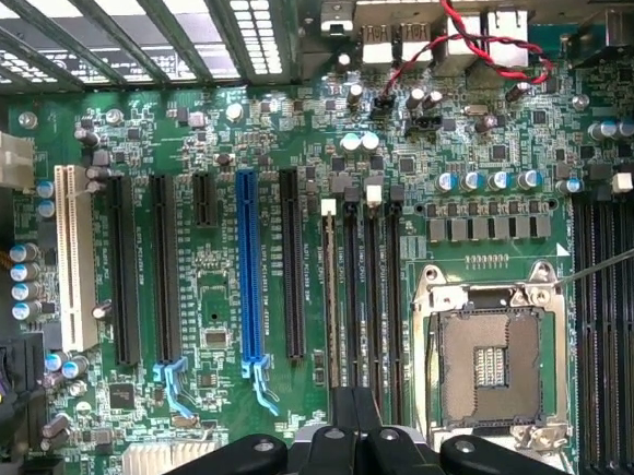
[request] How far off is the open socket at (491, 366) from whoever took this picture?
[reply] 0.214 m
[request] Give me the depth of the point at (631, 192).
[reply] 0.199 m
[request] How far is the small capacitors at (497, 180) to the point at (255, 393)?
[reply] 0.158 m
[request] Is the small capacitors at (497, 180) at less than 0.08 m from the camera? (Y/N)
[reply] N
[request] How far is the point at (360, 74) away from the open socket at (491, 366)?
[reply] 0.159 m
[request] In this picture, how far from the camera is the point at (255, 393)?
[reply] 0.213 m
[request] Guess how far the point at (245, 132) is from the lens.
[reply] 0.212 m
